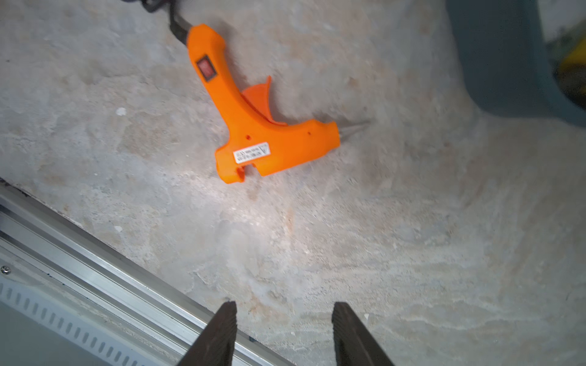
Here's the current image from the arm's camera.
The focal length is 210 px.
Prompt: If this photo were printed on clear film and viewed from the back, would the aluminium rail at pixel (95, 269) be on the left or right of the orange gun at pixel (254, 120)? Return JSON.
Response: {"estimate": "right"}

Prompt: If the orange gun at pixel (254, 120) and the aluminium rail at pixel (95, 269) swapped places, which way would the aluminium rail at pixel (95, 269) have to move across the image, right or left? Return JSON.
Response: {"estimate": "right"}

